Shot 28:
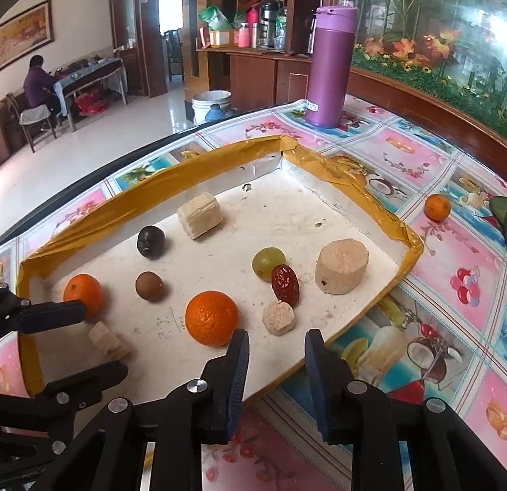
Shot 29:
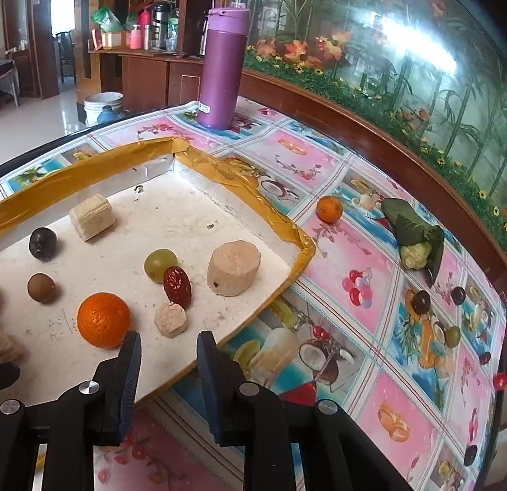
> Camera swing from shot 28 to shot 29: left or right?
Right
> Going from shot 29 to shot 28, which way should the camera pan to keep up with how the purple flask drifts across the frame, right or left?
Right
